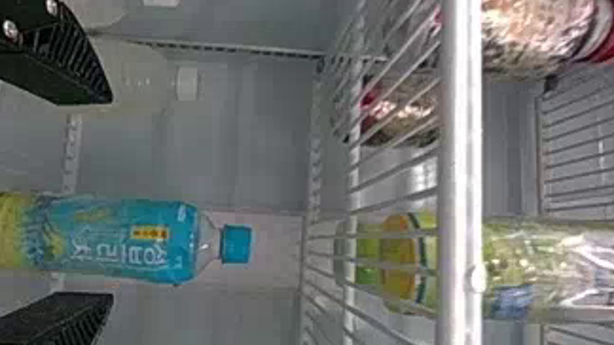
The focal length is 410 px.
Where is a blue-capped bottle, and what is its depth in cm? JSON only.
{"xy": [116, 241], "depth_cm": 30.3}
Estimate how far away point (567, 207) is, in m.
0.465
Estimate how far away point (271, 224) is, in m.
0.486
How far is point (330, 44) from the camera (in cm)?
45.0
